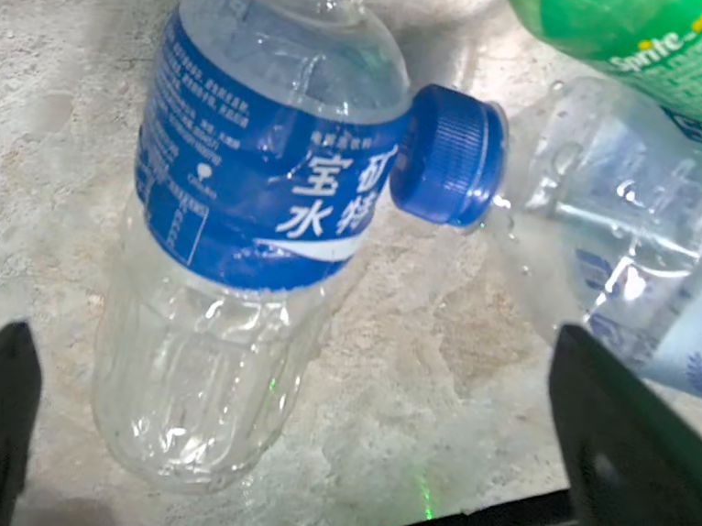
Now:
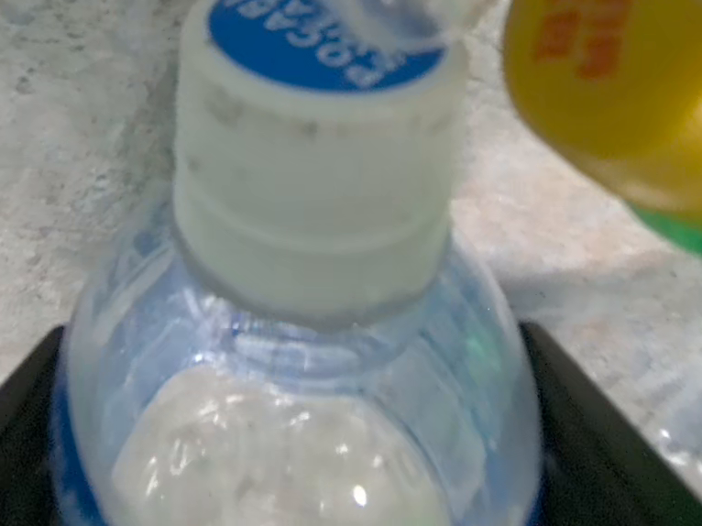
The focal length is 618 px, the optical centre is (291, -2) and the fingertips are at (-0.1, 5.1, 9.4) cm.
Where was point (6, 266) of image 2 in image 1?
[106, 96]
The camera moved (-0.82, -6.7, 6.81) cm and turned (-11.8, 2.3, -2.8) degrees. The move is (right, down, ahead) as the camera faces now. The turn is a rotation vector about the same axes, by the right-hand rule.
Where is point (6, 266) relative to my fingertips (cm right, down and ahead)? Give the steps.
Match in image 1: (106, 96)
Lens distortion: small
Without the rotation = (106, 96) rotated by (11.8, -2.3, 2.8) degrees = (79, -41)
Disparity in y = -41 - 266 = -307 px
Pixels from centre = -41 - (-2) = -39 px
Depth = (focal length * move down - pixels from centre * move ahead) / disparity = (618 * (-6.7) - (-39) * 6.81) / (-307) = (-4140.6 - (-265.59)) / (-307) = -3875.01 / (-307) = 12.6 cm
Right of the camera: about -5.8 cm
Down from the camera: about 5.1 cm
From the fingertips = (right, down, depth) - fingertips = (-5.8, 5.1, 12.6) - (-0.1, 5.1, 9.4) = (-5.7, 0.0, 3.2) cm
Between the fingers? no
